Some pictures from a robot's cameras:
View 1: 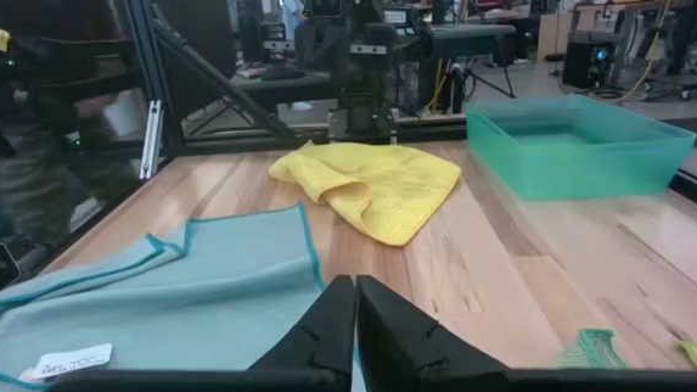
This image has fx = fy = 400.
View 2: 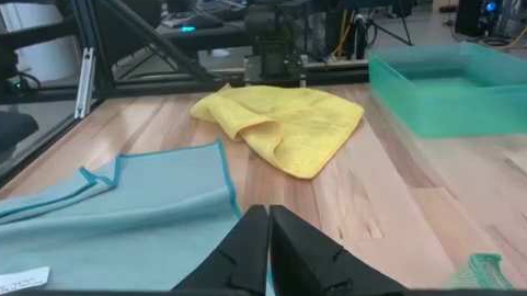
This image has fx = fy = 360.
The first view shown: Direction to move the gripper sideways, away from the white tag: right.
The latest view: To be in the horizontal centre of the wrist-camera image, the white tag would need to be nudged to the right.
